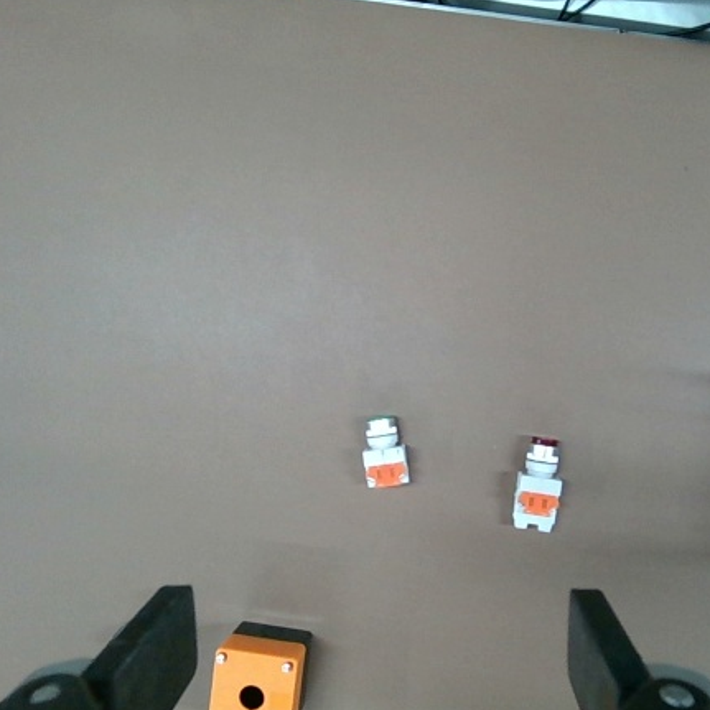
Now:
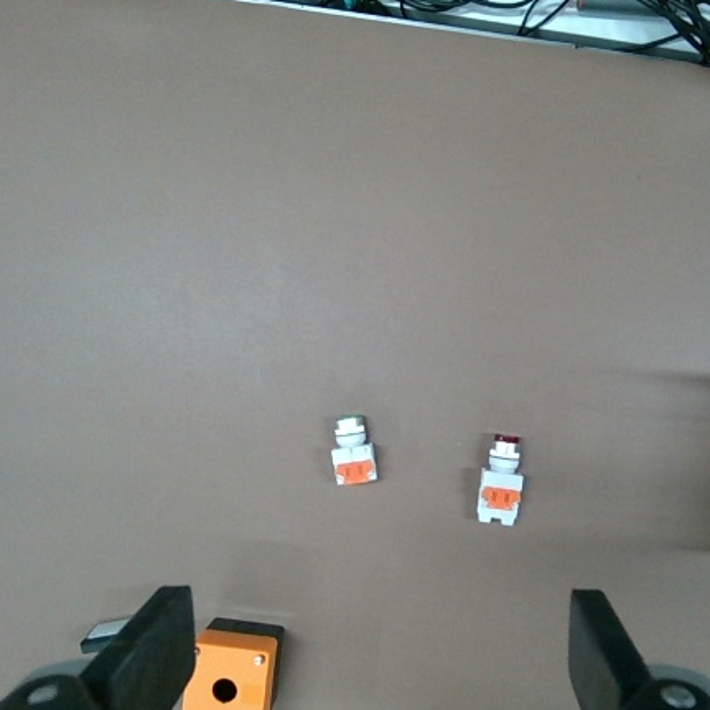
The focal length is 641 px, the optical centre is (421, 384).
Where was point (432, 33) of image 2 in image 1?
[469, 19]
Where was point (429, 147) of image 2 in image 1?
[465, 138]
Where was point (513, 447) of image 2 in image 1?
[551, 450]
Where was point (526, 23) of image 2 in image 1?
[567, 8]
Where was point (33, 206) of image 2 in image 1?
[61, 200]
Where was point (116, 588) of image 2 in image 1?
[142, 590]
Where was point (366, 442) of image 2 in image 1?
[398, 443]
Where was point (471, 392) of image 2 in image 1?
[508, 393]
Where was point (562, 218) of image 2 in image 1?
[605, 211]
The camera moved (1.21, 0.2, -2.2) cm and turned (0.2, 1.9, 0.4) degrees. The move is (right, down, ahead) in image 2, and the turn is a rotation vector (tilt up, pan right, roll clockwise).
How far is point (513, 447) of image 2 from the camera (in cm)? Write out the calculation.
Same point in image 1: (551, 450)
Lens distortion: small
With the camera's turn undone = (551, 450) rotated by (-0.2, -1.9, -0.4) degrees = (530, 451)
Shift in x = 530 - 513 = 17 px
Pixels from centre = 530 - 421 = 109 px
Depth = (focal length · move right - pixels from centre · move ahead) / shift = (641 · 1.21 - 109 · (-2.2)) / 17 = (775.61 - (-239.8)) / 17 = 1015.41 / 17 = 59.7 cm
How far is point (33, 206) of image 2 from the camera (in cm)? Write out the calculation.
Same point in image 1: (61, 200)
Lens distortion: small
With the camera's turn undone = (61, 200) rotated by (-0.2, -1.9, -0.4) degrees = (32, 201)
Shift in y = 201 - 206 = -5 px, too small to triangulate
Depth by eye ≈ 61.2 cm
